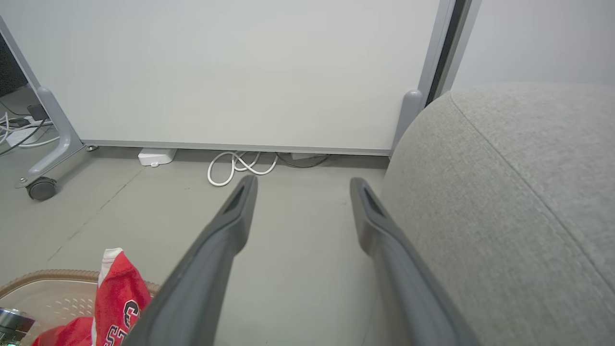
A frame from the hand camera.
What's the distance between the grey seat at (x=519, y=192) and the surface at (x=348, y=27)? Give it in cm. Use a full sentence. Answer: The 3D distance between the grey seat at (x=519, y=192) and the surface at (x=348, y=27) comes to 44.1 cm.
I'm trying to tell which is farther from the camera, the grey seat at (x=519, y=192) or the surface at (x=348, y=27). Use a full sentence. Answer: In terms of distance to the camera, between the grey seat at (x=519, y=192) and the surface at (x=348, y=27) the larger belongs to the surface at (x=348, y=27).
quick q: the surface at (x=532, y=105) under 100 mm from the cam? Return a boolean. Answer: false
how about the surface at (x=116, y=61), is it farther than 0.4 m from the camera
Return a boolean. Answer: true
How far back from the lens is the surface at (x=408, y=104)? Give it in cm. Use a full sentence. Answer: The distance between the lens and the surface at (x=408, y=104) is 54.3 cm.
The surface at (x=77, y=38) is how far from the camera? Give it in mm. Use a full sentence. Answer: The surface at (x=77, y=38) appears at a camera distance of 507 mm.
